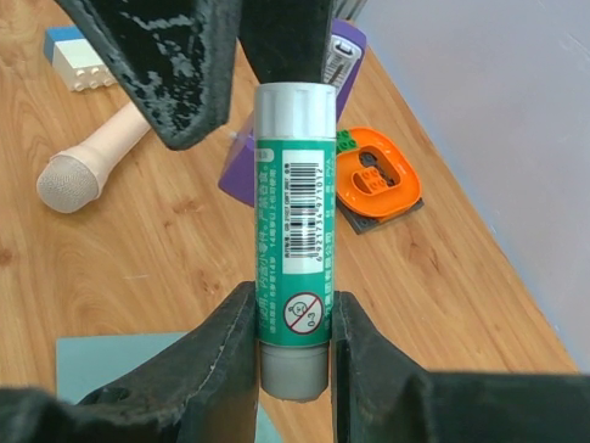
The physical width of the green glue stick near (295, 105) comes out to 1.8cm.
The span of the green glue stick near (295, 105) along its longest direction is 7.3cm.
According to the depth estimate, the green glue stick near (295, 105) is 11.4cm from the camera.
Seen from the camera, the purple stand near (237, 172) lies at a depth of 54.3cm.
